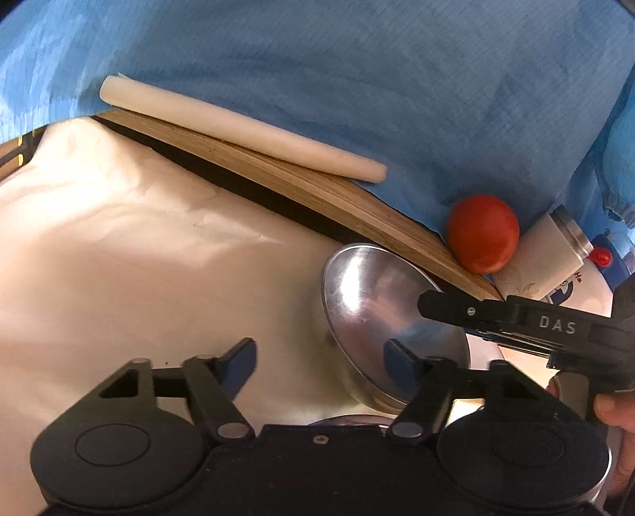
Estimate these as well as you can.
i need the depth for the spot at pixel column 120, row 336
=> ~12.9 centimetres
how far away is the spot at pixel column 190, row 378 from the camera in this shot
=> ~8.4 centimetres
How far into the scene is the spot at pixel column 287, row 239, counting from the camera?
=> ~24.0 centimetres
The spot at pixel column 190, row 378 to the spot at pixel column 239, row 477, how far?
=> ~4.8 centimetres
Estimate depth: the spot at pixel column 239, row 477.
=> ~4.4 centimetres
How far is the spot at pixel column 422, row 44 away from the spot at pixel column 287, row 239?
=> ~19.5 centimetres
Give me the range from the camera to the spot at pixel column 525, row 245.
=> ~23.7 centimetres
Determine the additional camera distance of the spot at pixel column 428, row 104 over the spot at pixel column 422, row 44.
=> ~3.7 centimetres
